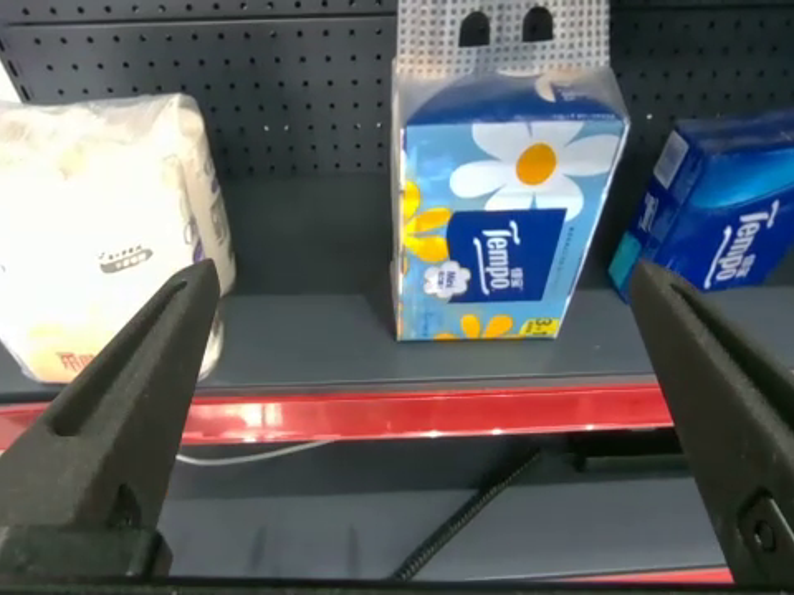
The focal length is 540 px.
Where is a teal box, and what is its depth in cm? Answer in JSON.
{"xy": [510, 139], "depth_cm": 31.4}
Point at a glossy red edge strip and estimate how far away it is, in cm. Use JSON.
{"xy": [419, 414], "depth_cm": 42.9}
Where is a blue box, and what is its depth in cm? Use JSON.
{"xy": [750, 172], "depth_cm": 37.9}
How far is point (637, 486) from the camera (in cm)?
75.4
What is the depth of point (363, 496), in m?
0.756
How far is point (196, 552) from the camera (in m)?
0.710
